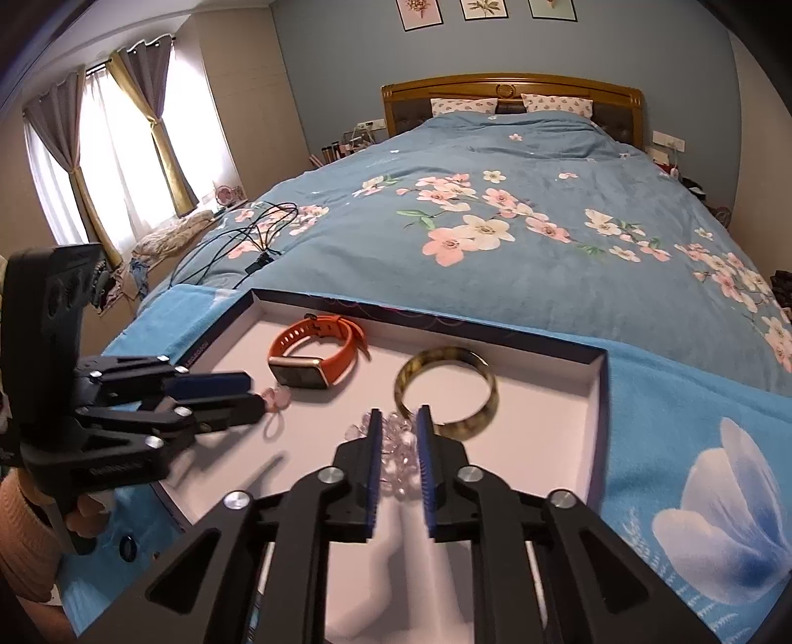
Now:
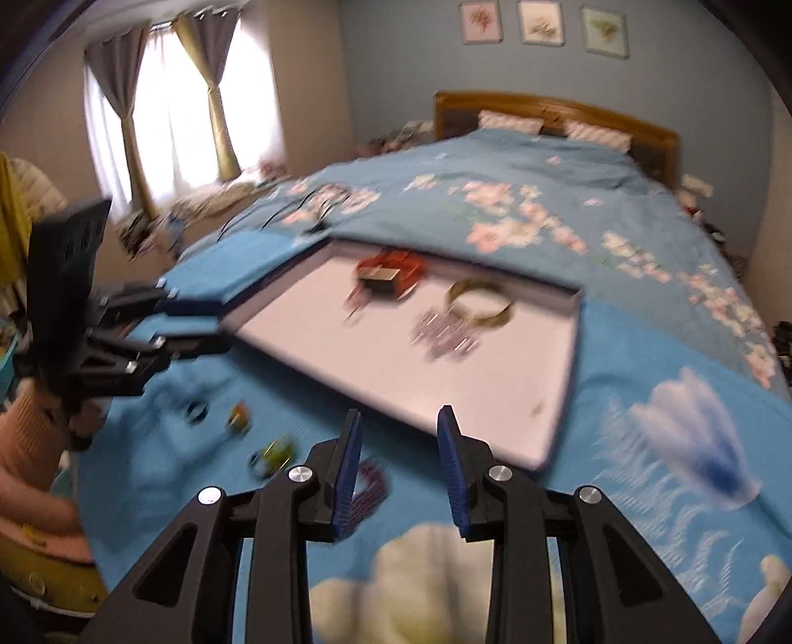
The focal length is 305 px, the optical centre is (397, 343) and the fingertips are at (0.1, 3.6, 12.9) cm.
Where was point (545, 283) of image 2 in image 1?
[546, 346]
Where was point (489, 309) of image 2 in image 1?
[463, 407]
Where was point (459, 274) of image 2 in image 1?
[414, 338]
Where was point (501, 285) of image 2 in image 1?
[478, 352]
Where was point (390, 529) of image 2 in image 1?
out of view
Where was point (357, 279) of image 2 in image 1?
[274, 365]
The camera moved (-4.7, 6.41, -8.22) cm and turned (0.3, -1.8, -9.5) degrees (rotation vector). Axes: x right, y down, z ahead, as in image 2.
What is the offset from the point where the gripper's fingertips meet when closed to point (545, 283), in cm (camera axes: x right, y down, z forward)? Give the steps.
Match in image 1: (546, 346)
Lens distortion: too large to triangulate
Estimated depth ~ 25.4 cm
Right of the camera ~ 13.7 cm
Down from the camera ~ -5.5 cm
Offset = (right, down, depth) - fingertips = (13.7, -5.5, 25.4) - (0.1, 3.6, 12.9) = (13.6, -9.1, 12.5) cm
Would the fingertips close on that exact spot? no
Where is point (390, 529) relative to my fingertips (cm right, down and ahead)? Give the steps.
Match in image 1: out of view, so can't triangulate
Estimated depth ~ 14.2 cm
Right of the camera ~ -0.4 cm
Down from the camera ~ 10.1 cm
Offset = (right, down, depth) - fingertips = (-0.4, 10.1, 14.2) - (0.1, 3.6, 12.9) = (-0.5, 6.5, 1.3) cm
Would the fingertips close on that exact spot? no
